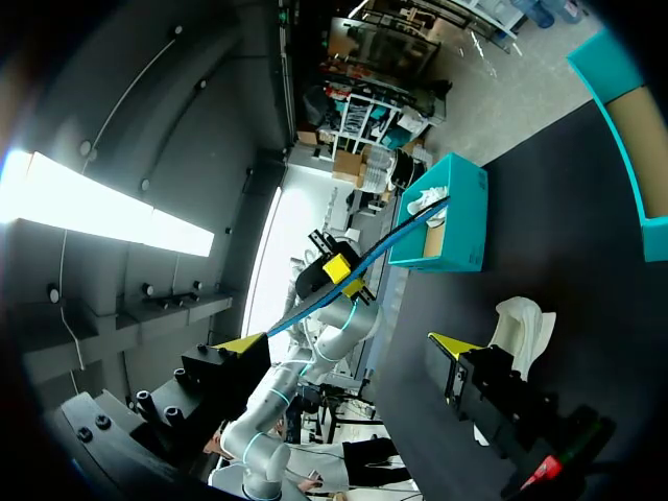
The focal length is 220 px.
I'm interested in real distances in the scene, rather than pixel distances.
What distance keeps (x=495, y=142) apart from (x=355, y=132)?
2.710 m

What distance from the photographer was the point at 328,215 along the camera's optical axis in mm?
4195

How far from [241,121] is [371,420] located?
500.0cm

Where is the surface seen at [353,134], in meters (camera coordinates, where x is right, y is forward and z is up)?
(0.086, 3.597, 2.268)

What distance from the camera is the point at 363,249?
2.115 meters

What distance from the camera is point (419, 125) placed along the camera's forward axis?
286.5 centimetres

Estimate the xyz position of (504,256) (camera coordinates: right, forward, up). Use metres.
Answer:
(0.361, 0.415, 0.002)

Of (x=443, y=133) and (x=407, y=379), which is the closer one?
(x=407, y=379)

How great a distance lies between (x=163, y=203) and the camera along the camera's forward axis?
2055 millimetres

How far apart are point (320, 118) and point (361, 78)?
988 millimetres

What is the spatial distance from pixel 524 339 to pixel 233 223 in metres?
5.284

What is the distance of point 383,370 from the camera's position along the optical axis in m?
0.919

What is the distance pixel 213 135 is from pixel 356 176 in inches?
96.28

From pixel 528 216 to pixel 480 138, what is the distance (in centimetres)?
191.8

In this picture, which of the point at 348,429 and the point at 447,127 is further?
the point at 348,429

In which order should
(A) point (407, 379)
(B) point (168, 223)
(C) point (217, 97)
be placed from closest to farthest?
(A) point (407, 379) < (B) point (168, 223) < (C) point (217, 97)

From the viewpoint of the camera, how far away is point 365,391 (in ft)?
6.089

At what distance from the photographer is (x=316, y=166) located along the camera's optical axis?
4907 mm

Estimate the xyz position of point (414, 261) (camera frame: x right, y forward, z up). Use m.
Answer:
(0.187, 0.601, -0.012)

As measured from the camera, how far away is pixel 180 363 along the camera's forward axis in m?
2.947

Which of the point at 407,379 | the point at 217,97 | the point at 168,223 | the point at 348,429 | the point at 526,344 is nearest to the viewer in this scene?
the point at 526,344

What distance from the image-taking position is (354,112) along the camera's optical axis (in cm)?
297.3

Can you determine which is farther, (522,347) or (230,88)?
(230,88)
